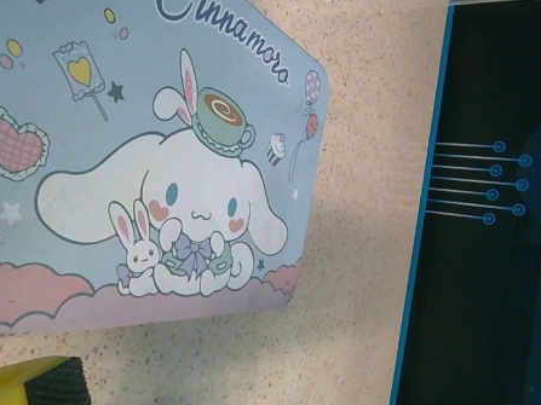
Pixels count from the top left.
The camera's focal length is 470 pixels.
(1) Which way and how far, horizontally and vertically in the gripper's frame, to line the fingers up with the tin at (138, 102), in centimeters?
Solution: Shift 5.6 cm to the left and 3.5 cm up.
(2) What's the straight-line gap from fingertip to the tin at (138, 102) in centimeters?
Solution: 10.4 cm from the fingertips.
